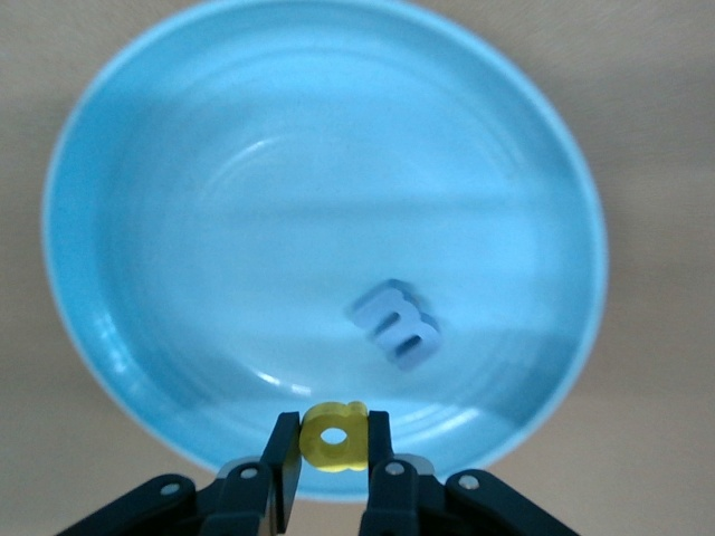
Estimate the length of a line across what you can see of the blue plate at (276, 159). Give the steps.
Physical size ~ 18.8 cm
Edges: (44, 224), (604, 245)
Apparent size = sqrt((604 - 44)**2 + (245 - 224)**2) = 560 px
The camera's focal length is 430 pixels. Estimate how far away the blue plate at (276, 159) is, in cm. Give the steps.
Depth = focal length * physical size / apparent size = 430 * 18.8 / 560 = 14.4 cm
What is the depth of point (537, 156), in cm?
13.7
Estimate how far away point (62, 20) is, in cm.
14.6
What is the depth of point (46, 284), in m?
0.190
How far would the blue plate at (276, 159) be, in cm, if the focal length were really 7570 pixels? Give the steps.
Depth = focal length * physical size / apparent size = 7570 * 18.8 / 560 = 254.1 cm
